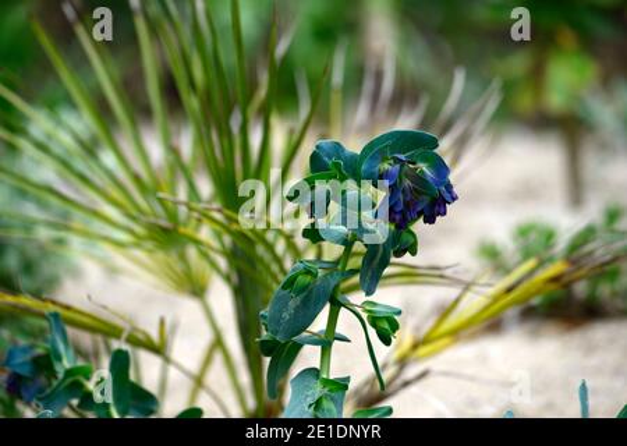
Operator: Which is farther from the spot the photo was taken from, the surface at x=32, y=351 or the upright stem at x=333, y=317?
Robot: The surface at x=32, y=351.
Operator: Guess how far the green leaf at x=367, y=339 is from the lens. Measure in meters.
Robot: 0.659 m.
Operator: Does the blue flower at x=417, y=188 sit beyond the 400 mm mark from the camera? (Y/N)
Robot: Y.
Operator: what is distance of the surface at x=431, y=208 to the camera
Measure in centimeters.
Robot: 65.0 cm.
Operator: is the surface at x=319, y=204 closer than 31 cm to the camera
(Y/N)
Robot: N.
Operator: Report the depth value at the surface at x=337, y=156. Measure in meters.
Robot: 0.665 m.
